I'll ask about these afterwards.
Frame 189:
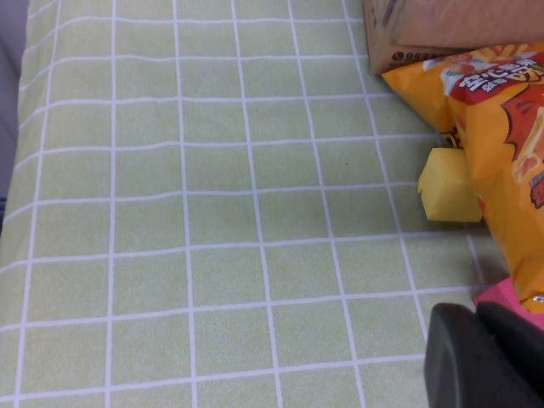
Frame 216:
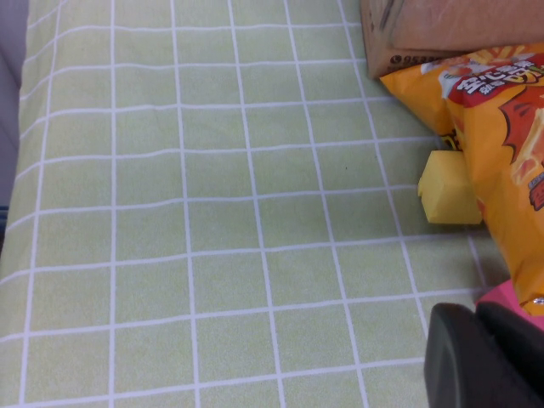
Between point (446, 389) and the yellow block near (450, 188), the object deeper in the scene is the yellow block near (450, 188).
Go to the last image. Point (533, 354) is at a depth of 8.8 cm.
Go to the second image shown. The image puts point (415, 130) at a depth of 40.3 cm.
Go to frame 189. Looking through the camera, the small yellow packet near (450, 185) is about 33.6 cm away.
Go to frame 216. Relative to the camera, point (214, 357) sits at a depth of 31.2 cm.
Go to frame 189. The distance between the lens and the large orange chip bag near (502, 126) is 28.7 cm.
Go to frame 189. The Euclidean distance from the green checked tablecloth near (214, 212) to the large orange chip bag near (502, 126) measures 18.6 cm.
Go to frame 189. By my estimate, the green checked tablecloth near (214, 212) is 35.3 cm from the camera.
